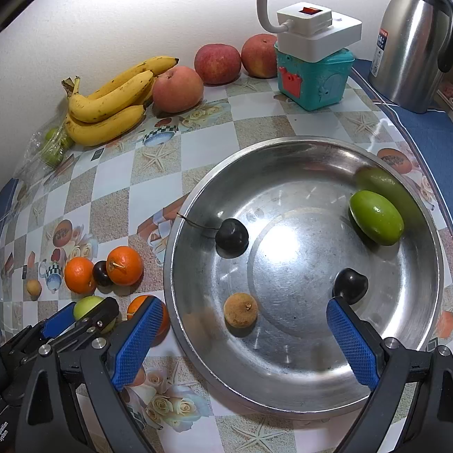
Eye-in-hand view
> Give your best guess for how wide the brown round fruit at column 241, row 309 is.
The brown round fruit at column 241, row 309 measures 2.6 centimetres across.
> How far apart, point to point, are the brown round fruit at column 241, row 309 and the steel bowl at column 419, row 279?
In the real scene, the brown round fruit at column 241, row 309 and the steel bowl are separated by 16.3 centimetres, point to point.
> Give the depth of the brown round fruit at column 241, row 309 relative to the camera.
The scene depth at the brown round fruit at column 241, row 309 is 15.1 centimetres.
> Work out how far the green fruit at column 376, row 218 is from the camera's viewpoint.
The estimated depth of the green fruit at column 376, row 218 from the camera is 15.2 centimetres.
